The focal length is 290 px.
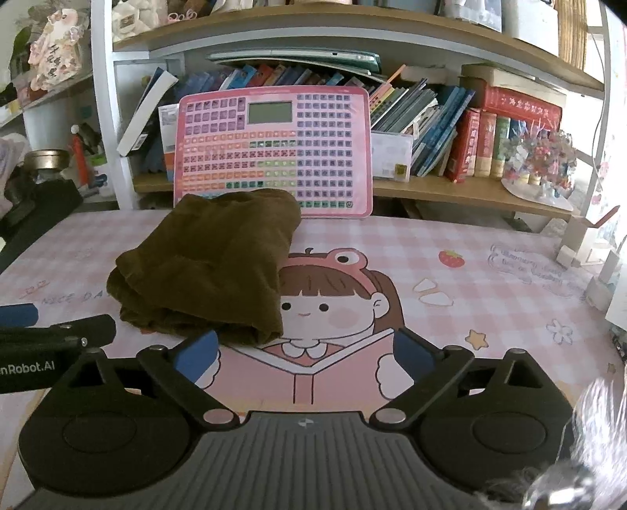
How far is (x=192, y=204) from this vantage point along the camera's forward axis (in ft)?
1.154

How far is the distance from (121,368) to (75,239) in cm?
50.5

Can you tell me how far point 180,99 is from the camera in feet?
1.481

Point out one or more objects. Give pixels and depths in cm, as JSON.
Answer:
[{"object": "mat", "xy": [470, 275], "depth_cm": 32.1}]

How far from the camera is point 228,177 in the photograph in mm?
429

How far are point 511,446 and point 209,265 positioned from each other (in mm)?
266

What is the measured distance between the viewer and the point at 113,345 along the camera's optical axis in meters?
0.235

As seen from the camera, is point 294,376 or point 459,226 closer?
point 294,376

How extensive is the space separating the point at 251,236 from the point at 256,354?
0.361 feet

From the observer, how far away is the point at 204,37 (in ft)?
1.331

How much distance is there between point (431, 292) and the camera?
11.76 inches

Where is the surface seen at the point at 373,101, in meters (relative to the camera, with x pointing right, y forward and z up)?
(0.119, 0.434, 0.272)

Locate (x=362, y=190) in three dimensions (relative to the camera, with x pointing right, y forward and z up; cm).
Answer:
(8.9, 42.9, 10.8)

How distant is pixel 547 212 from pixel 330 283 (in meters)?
0.472

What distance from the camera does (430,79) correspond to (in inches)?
16.89

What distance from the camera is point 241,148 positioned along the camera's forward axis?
42.2 cm

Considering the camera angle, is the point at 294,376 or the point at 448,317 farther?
the point at 448,317

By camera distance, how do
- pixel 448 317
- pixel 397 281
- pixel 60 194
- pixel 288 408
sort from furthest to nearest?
pixel 60 194, pixel 397 281, pixel 448 317, pixel 288 408
